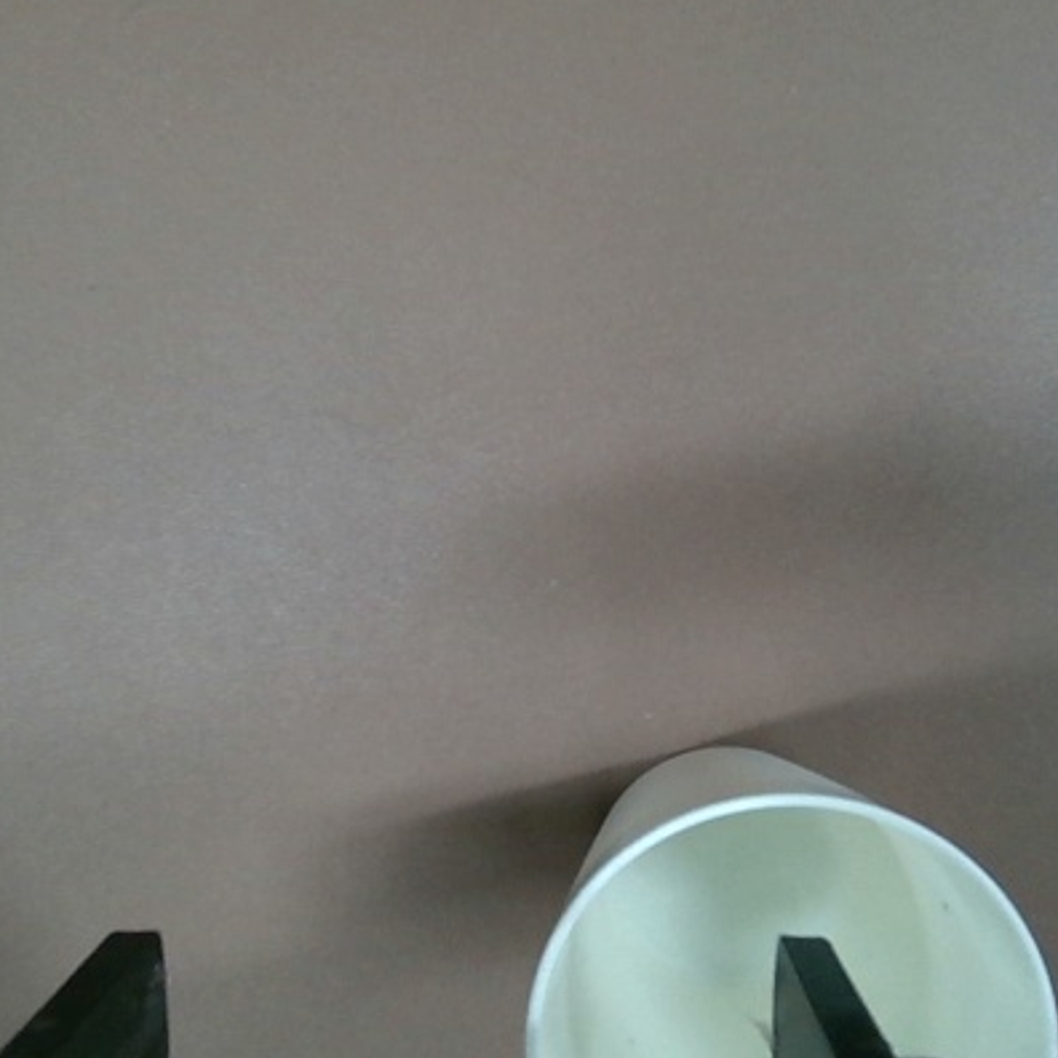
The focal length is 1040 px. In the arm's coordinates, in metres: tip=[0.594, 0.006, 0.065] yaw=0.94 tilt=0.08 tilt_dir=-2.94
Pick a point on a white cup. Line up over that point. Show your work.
White cup: pixel (730, 850)
Where the gripper would land: (509, 865)
Offset right in the picture ≈ 0.049 m
Offset up in the picture ≈ 0.004 m
Picture right, in the arm's axes = (cos(yaw), sin(yaw)) = (cos(0.94), sin(0.94)) = (0.590, 0.808)
Picture up, in the arm's axes = (-sin(yaw), cos(yaw)) = (-0.808, 0.590)
Move = offset right · picture right + offset up · picture up = 0.049 · (0.590, 0.808) + 0.004 · (-0.808, 0.590) = (0.026, 0.042) m
New position = tip + move = (0.594, 0.006) + (0.026, 0.042) = (0.620, 0.048) m
Length of the move = √(0.026² + 0.042²) = 0.049 m
Lined up before the move (within 0.02 m)? 0.049 ≥ 0.02, so no
